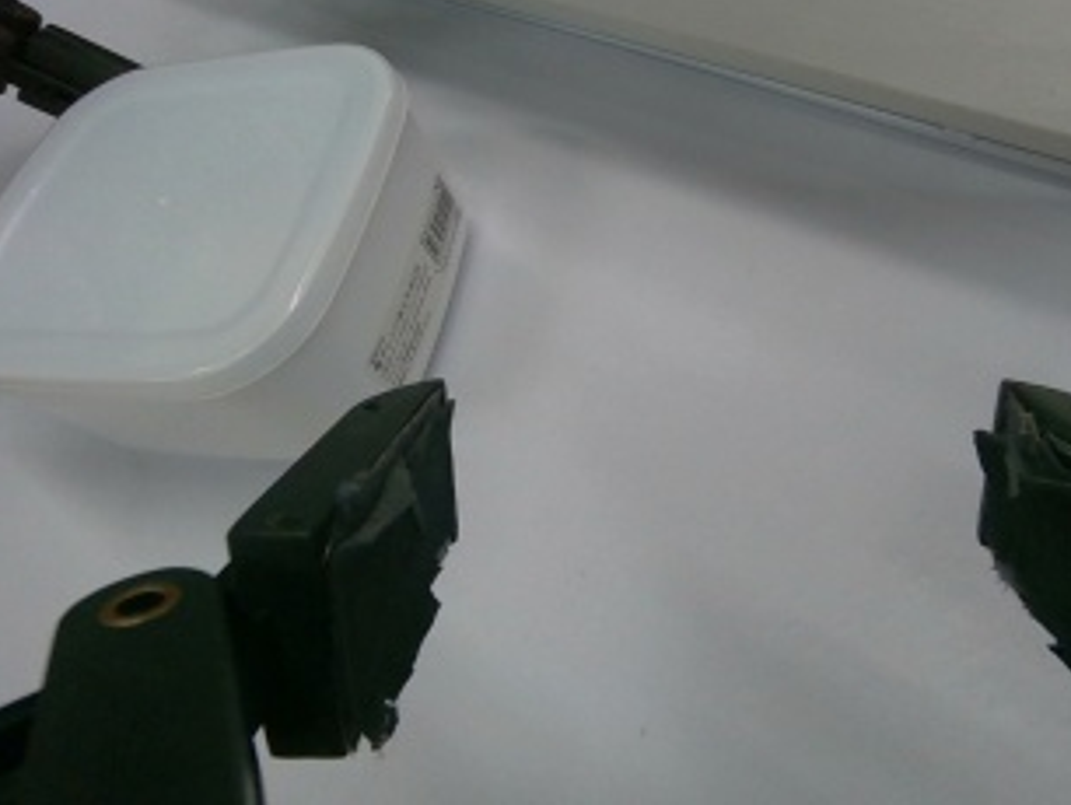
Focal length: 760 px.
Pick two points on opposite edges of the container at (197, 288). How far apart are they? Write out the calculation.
Physical span ≈ 12.9 cm
Opposite edges: (31, 161), (440, 325)
Span in the image = sqrt((440 - 31)^2 + (325 - 161)^2) = 441 px
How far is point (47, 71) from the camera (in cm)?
24.4
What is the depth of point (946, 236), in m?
0.215
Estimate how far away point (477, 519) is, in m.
0.208
